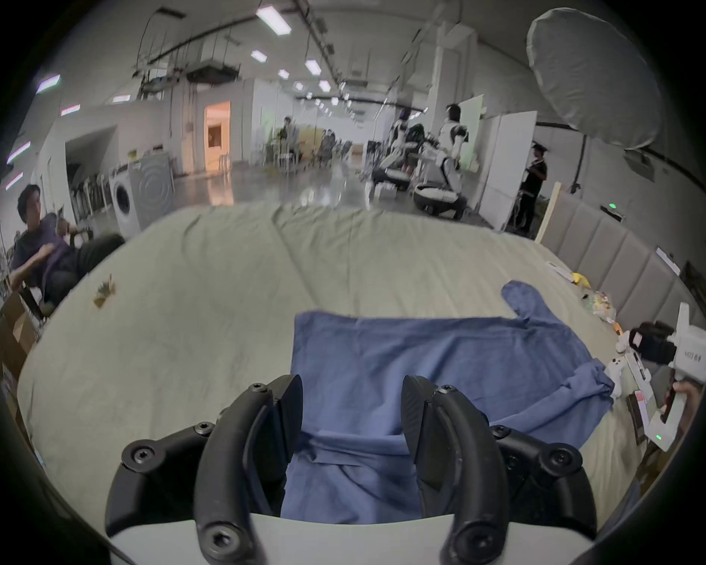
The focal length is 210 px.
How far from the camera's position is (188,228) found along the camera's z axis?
1.983 ft

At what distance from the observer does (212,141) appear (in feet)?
15.011

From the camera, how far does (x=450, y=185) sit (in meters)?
2.489

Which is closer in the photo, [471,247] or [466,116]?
[471,247]

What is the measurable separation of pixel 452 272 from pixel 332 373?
416 millimetres

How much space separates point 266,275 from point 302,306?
0.126 metres

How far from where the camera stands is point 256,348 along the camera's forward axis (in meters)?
0.284

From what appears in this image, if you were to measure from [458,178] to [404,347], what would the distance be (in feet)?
9.513

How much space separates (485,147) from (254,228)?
151.65 inches

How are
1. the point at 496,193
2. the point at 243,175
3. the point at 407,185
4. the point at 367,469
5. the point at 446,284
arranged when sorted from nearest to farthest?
the point at 367,469, the point at 446,284, the point at 496,193, the point at 407,185, the point at 243,175

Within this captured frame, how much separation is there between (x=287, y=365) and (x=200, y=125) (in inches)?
303.00

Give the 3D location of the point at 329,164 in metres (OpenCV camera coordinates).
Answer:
(-0.683, -3.406, 5.489)

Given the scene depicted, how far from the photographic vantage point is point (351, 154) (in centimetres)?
550.3

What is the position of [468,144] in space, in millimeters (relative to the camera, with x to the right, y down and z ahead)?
(1967, -2360, 2763)

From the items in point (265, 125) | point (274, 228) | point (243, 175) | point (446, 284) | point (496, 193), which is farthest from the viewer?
point (265, 125)

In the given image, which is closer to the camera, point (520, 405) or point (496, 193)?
point (520, 405)

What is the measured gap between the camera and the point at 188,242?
1.727 ft

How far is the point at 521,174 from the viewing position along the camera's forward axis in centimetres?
180.2

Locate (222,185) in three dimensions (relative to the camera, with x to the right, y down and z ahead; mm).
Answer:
(-2686, -2006, 3562)

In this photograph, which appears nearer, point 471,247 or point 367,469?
point 367,469

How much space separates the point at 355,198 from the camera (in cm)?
297.8

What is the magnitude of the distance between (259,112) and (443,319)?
712.3 centimetres

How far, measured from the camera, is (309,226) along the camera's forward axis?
2.164ft
